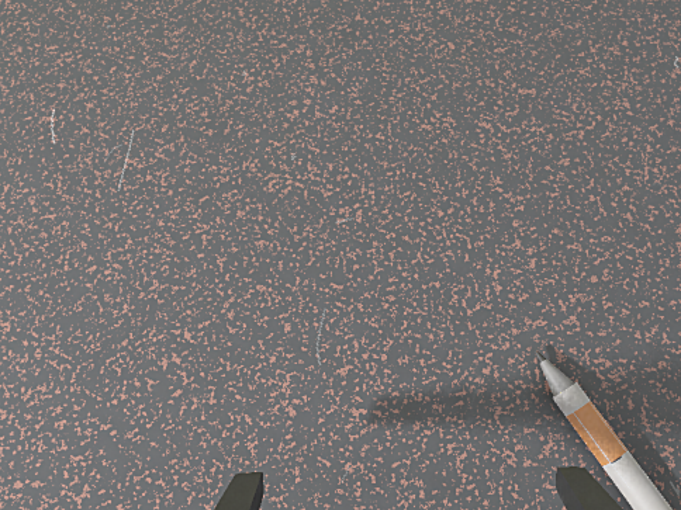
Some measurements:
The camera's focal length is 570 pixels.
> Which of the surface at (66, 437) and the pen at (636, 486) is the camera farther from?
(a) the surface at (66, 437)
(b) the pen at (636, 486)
a
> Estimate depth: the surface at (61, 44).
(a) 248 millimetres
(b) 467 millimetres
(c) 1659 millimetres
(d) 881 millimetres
a
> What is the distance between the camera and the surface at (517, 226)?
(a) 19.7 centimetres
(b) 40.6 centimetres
a
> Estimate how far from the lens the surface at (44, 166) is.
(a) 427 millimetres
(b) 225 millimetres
b
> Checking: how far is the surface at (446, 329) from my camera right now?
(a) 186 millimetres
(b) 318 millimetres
a
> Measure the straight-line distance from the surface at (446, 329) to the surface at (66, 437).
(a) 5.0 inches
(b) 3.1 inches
a
